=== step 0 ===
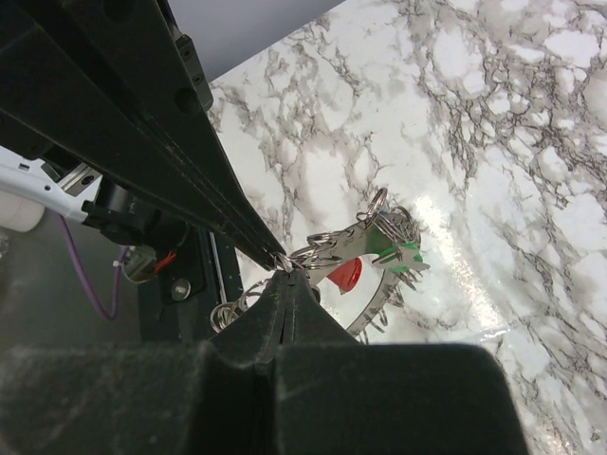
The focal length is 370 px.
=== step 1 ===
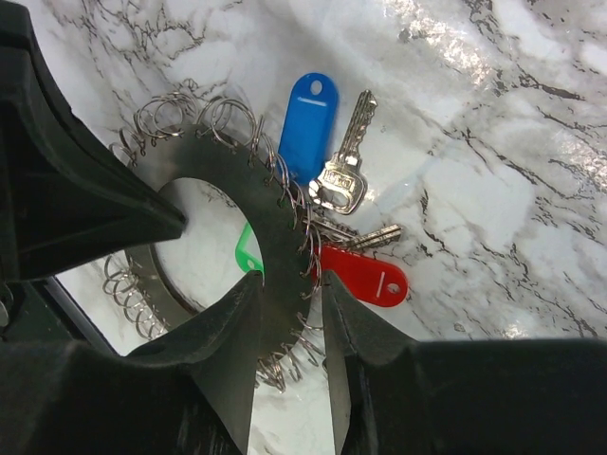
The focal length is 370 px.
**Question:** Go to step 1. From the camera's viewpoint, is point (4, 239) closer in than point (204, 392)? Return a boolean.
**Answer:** false

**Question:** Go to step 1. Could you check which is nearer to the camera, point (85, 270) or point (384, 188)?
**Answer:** point (384, 188)

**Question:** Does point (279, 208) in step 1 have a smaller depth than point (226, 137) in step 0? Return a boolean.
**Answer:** true

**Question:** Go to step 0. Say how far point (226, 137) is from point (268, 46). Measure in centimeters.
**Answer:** 19.4

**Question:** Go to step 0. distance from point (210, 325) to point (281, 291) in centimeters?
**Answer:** 37.9

